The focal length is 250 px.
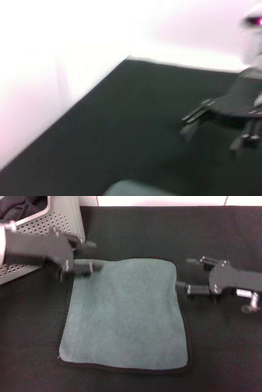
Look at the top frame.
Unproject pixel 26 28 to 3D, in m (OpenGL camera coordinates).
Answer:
(-0.184, 0.128, -0.455)

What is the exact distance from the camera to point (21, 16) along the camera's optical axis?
1.429 ft

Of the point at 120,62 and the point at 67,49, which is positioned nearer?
the point at 67,49

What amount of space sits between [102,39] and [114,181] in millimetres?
401

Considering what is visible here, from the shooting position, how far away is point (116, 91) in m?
0.689

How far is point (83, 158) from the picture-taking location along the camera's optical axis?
484 mm

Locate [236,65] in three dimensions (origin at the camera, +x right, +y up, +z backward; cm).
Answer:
(33.6, 10.4, -77.9)

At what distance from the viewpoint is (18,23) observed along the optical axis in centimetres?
43.4

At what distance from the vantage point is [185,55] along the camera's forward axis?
834 mm

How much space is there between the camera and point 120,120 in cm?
58.1

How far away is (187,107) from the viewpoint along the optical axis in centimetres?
61.2

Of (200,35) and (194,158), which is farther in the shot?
(200,35)

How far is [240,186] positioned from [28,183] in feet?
1.182

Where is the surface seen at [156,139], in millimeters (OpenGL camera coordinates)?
(59, -85, -522)

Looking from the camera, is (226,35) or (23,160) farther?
(226,35)

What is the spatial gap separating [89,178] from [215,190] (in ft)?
0.696

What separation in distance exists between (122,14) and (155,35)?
0.478 ft

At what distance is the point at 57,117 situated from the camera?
59.7 cm

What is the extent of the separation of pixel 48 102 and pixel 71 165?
162 mm

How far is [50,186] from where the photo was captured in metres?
0.432

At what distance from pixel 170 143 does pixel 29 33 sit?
0.344m
